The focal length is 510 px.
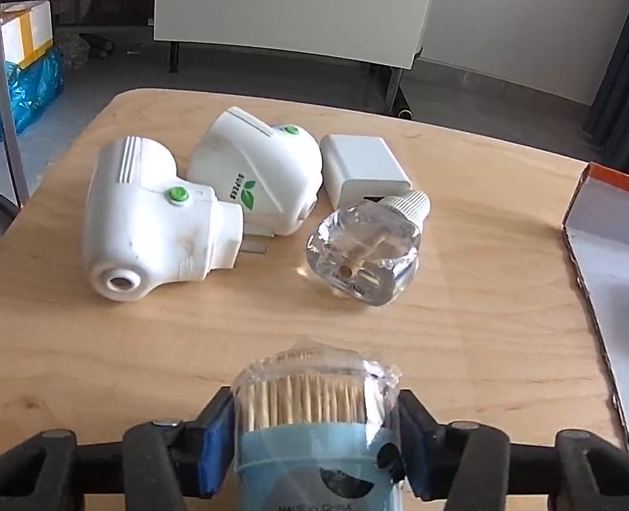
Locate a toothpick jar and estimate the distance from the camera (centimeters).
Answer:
(314, 419), 11.7 centimeters

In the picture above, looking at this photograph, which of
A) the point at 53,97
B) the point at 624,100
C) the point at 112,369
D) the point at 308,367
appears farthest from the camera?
the point at 624,100

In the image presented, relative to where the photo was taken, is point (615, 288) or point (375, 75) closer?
point (615, 288)

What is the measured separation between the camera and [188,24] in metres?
0.99

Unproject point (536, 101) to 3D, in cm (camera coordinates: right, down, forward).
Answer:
(73.4, -52.1, 151.9)

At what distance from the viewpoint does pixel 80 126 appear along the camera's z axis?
1.02m

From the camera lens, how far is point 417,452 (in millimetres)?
106

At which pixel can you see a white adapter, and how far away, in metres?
[364,169], 0.262 metres

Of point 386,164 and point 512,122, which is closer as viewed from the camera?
point 386,164

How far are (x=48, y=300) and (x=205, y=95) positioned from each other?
22.0cm

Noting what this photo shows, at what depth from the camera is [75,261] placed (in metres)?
0.21

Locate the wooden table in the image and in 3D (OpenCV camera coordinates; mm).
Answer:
(490, 311), at (84, 26, 231)

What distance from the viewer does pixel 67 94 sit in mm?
1143

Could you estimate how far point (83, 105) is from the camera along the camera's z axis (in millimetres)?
1104

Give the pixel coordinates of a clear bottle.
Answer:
(364, 253)

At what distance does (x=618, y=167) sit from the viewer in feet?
4.01

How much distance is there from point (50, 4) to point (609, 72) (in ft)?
5.17

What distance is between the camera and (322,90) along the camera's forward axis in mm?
1307

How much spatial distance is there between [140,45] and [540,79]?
126.4 centimetres

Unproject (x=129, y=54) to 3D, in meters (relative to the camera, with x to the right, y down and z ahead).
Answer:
(-0.547, -0.603, 1.353)

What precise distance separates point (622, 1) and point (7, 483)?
1.77 m
